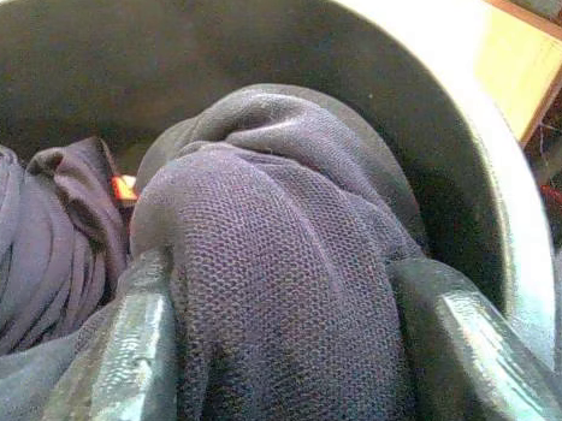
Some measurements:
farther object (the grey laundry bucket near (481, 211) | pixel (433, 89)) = pixel (433, 89)
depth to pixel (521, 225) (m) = 0.12
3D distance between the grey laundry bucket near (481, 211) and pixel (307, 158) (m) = 0.05
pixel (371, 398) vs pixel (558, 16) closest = pixel (371, 398)
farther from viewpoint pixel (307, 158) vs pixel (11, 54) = pixel (11, 54)
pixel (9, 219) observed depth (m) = 0.18
